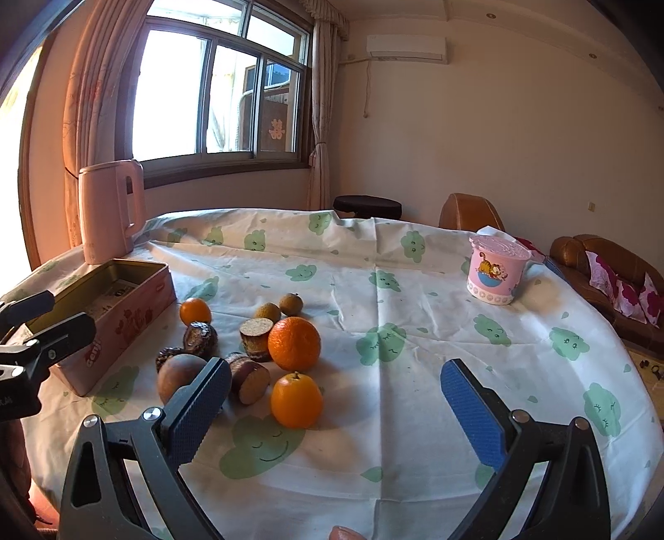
1. How much more distant from the viewpoint is pixel (425, 81) than pixel (350, 316)?
[A] 2.06 m
[B] 2.93 m
[C] 1.45 m
[C] 1.45 m
2. Which of these is closer to the viewer: pixel (532, 374) or pixel (344, 119)?
[A] pixel (344, 119)
[B] pixel (532, 374)
[B] pixel (532, 374)
3. So how far away from us is pixel (369, 157) in this picture?
[A] 2.30 m
[B] 5.99 m
[C] 9.65 m
[D] 3.71 m
[A] 2.30 m
